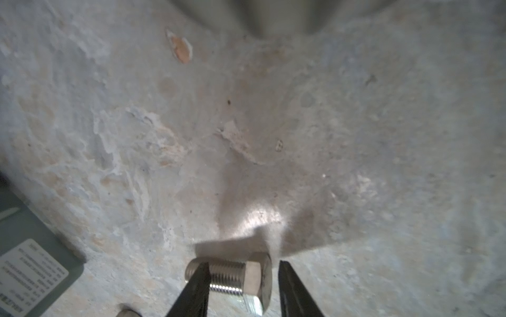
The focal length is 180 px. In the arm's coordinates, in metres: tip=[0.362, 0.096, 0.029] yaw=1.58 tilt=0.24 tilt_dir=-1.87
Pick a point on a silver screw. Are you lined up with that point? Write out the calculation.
Silver screw: at (238, 279)
Spot straight below the gripper: (244, 262)
Error right in the image ≈ -0.003 m
Error up in the image ≈ -0.007 m
Image right, in the arm's axes = (cos(yaw), sin(yaw)) = (cos(1.58), sin(1.58)) = (-0.009, 1.000)
Image up, in the arm's axes = (-sin(yaw), cos(yaw)) = (-1.000, -0.009)
Move = error right × image right + error up × image up = -0.003 × (-0.009, 1.000) + (-0.007) × (-1.000, -0.009) = (0.007, -0.003) m
Target = tip + move = (0.362, 0.096) + (0.007, -0.003) = (0.369, 0.093) m
Length of the move = √(0.007² + (-0.003)²) = 0.008 m
Lined up (within 0.02 m)? 0.008 < 0.02, so yes
